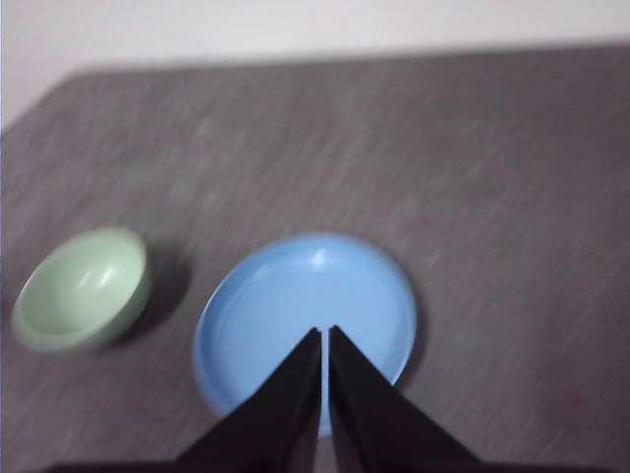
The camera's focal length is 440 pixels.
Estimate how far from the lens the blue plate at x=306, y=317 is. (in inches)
~16.6 in

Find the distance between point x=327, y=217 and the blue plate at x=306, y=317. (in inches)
~5.2 in

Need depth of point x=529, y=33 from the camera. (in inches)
~24.7 in

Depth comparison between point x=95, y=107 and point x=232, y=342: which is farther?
point x=95, y=107

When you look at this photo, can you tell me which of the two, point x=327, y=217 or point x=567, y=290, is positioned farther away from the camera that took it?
point x=327, y=217

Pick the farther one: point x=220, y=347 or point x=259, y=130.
point x=259, y=130

